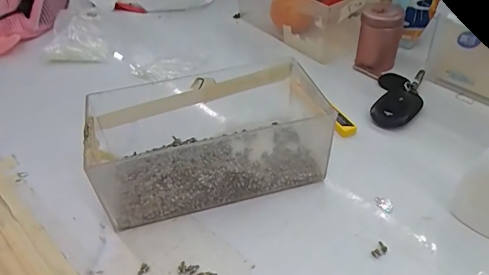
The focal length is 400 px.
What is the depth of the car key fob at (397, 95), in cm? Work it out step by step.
Endpoints: (391, 72), (391, 128)
Actual size ≈ 5.8 cm
Size in pixels = 128 - 72 = 56 px
Depth = focal length · actual size / size in pixels = 400 · 5.8 / 56 = 41.4 cm
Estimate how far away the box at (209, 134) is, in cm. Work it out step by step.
Endpoints: (83, 165), (335, 119)
Actual size ≈ 21.7 cm
Size in pixels = √((335 - 83)² + (165 - 119)²) = 256 px
Depth = focal length · actual size / size in pixels = 400 · 21.7 / 256 = 33.9 cm
